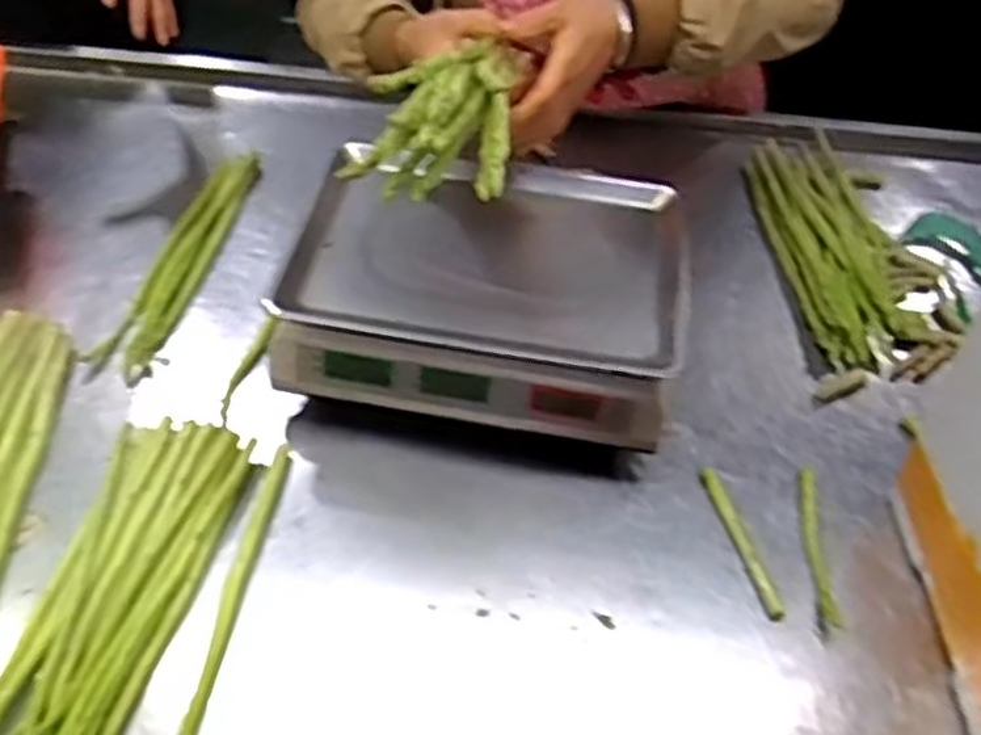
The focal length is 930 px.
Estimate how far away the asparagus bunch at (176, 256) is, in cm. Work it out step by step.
Edge pixels: (248, 153), (90, 377)
Actual span ≈ 28.1 cm
Apparent span = √((248 − 90)² + (377 − 153)²) = 274 px
Depth = focal length × actual span / apparent span = 930 × 28.1 / 274 = 95.4 cm
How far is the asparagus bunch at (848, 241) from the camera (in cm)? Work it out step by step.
Edge pixels: (768, 139), (872, 369)
Actual span ≈ 28.2 cm
Apparent span = √((872 − 768)² + (369 − 139)²) = 252 px
Depth = focal length × actual span / apparent span = 930 × 28.2 / 252 = 104.1 cm
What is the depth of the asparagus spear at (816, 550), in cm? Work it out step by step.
Edge pixels: (800, 469), (831, 628)
Actual span ≈ 13.2 cm
Apparent span = √((831 − 800)² + (628 − 469)²) = 162 px
Depth = focal length × actual span / apparent span = 930 × 13.2 / 162 = 75.8 cm
